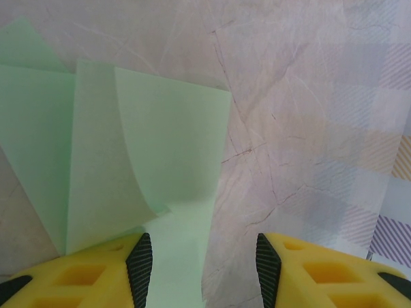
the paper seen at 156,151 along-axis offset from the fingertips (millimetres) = 11
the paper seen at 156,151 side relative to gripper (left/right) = left
